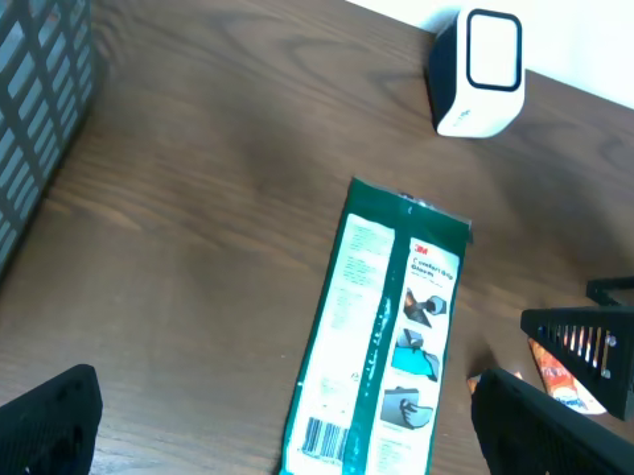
[INFO] the barcode at pixel (321, 436) camera distance: 0.365 meters
[INFO] farther from lens, the surface at (127, 359) or the surface at (403, 61): the surface at (403, 61)
[INFO] camera depth of the surface at (558, 215): 0.540 meters
[INFO] range to the surface at (547, 300): 0.497 meters
[INFO] larger camera distance the surface at (21, 273) or the surface at (197, 170): the surface at (197, 170)
